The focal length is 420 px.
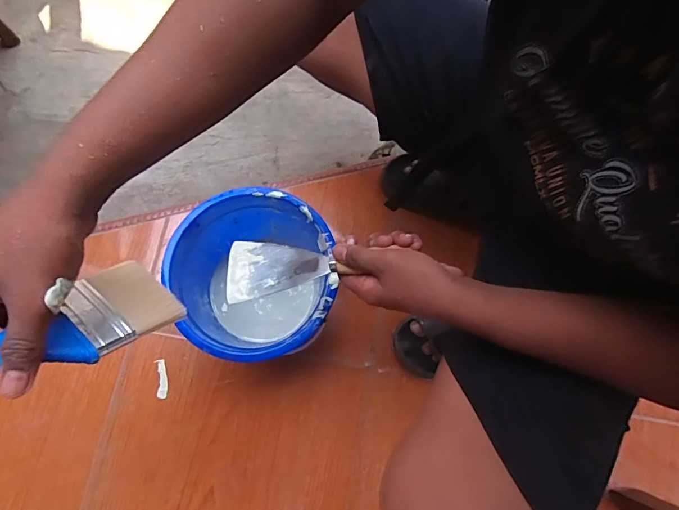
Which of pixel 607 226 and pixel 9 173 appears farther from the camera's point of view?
pixel 9 173

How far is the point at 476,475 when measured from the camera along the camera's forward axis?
351 mm

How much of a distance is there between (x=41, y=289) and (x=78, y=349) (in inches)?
2.47

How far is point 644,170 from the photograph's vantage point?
252 millimetres

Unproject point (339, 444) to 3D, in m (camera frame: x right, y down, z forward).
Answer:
(0.000, 0.315, 0.693)

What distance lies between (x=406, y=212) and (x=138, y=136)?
58.3cm

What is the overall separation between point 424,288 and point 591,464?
236 millimetres

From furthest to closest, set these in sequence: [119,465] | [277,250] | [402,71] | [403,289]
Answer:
1. [119,465]
2. [402,71]
3. [277,250]
4. [403,289]

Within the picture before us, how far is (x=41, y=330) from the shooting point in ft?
0.86

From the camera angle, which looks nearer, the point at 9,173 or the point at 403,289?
the point at 403,289

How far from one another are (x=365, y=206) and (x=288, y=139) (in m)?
0.24

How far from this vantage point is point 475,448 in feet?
1.18

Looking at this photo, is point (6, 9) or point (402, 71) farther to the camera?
point (6, 9)

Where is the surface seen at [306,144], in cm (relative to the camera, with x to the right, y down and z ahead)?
(-7.0, -23.7, 89.2)

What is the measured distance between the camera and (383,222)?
0.80m

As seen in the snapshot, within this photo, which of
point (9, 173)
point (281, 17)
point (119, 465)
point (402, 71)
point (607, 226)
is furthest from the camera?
point (9, 173)

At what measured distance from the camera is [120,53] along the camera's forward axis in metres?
0.92

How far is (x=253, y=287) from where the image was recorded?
1.483ft

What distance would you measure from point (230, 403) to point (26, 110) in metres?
0.74

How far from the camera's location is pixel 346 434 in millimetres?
700

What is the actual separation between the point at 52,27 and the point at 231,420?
0.92m

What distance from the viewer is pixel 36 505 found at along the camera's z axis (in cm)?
64.3

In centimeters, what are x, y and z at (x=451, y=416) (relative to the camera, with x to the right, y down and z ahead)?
(10.3, 14.8, 38.4)
